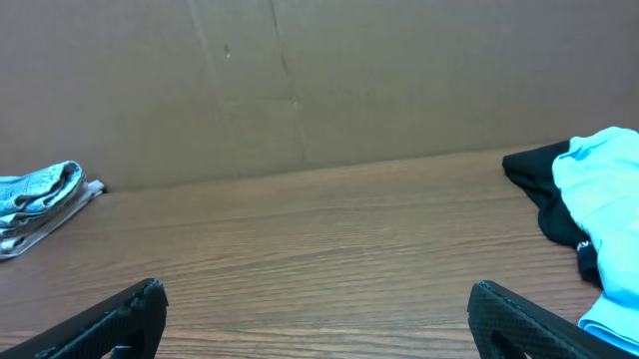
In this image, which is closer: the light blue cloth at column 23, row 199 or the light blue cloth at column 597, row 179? The light blue cloth at column 597, row 179
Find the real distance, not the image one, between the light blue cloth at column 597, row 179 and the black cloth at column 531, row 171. 0.077 metres
